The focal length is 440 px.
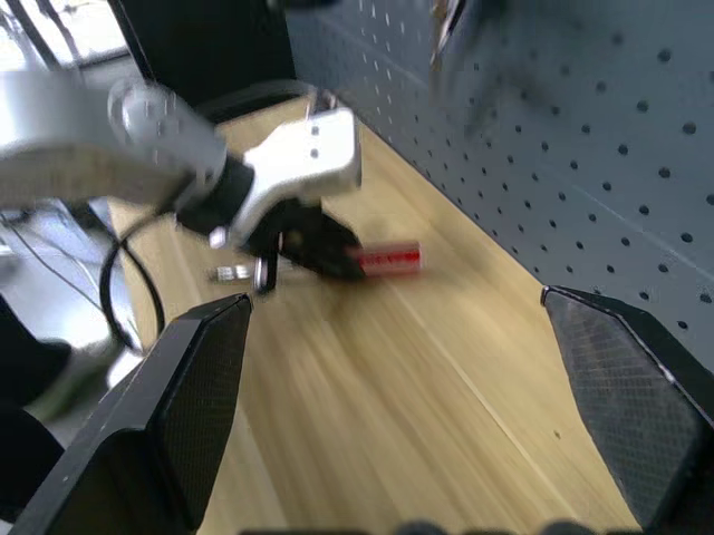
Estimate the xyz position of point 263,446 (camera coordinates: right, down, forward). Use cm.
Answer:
(-5.5, 11.1, 27.4)

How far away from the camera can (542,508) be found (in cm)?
23.6

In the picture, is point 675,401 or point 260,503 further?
point 260,503

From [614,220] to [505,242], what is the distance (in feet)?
0.328

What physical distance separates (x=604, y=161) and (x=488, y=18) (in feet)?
0.367

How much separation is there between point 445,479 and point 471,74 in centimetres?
26.0

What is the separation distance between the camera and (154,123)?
228 mm

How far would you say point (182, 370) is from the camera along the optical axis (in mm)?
72

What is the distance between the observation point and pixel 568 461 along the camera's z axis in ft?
0.821

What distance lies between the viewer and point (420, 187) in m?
0.413

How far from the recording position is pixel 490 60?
0.278m

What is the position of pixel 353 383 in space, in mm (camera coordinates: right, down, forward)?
(1, 77, 295)

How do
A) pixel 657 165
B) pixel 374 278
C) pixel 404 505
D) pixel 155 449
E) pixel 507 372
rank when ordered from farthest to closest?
pixel 374 278
pixel 507 372
pixel 404 505
pixel 657 165
pixel 155 449

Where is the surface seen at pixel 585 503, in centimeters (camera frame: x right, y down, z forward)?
(12.7, 12.8, 23.7)

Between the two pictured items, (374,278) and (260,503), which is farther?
(374,278)

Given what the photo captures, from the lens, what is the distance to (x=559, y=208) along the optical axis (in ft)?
0.916

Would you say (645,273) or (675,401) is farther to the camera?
(645,273)

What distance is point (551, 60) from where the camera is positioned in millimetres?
238

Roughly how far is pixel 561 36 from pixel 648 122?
2.51 inches

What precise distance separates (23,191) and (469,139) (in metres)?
0.281

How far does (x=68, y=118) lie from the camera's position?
7.83 inches

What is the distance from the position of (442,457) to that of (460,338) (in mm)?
83

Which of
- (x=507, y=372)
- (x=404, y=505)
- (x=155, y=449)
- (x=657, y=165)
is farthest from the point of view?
(x=507, y=372)
